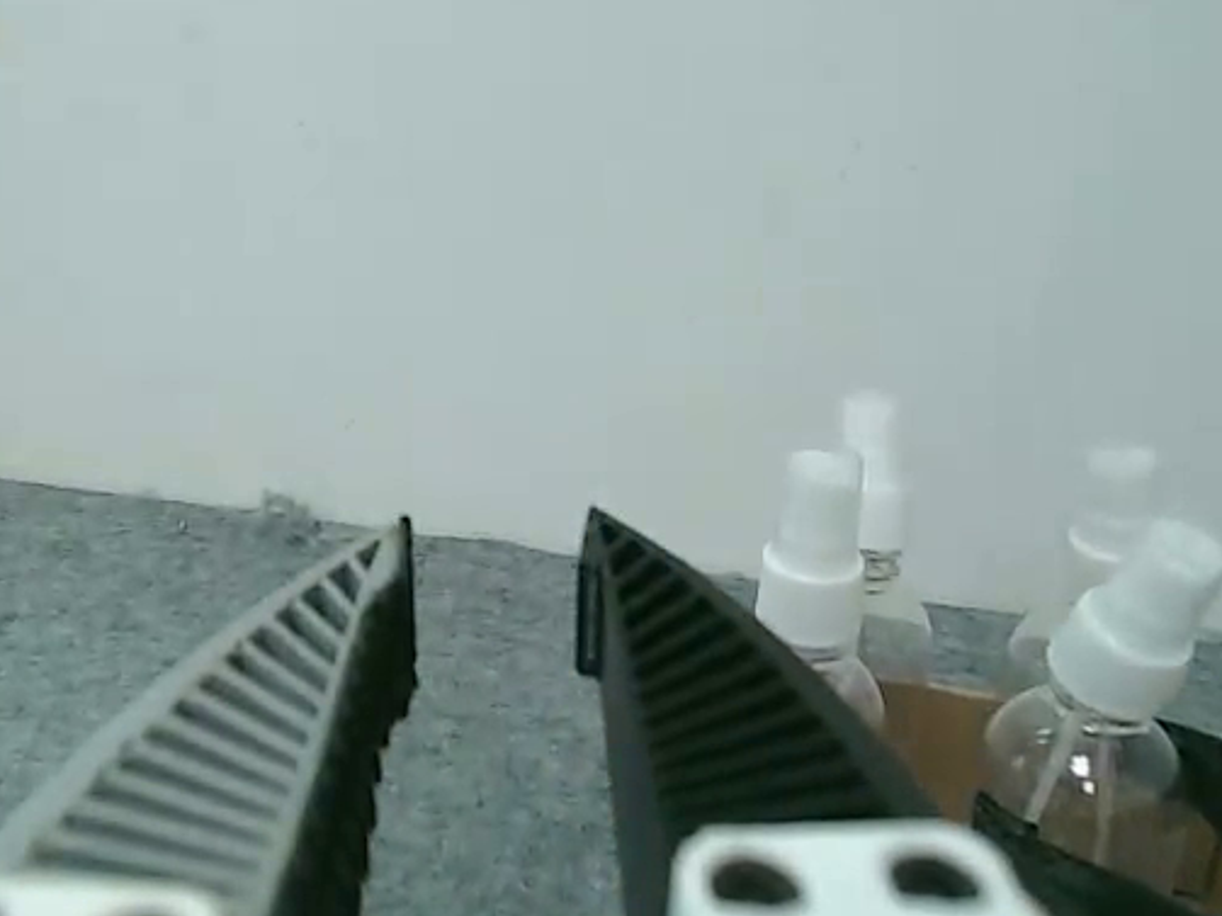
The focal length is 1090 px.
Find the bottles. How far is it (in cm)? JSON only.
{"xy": [815, 550], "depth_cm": 23.8}
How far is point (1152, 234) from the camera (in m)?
0.429
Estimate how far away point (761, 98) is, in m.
0.440
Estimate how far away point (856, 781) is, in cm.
8.7
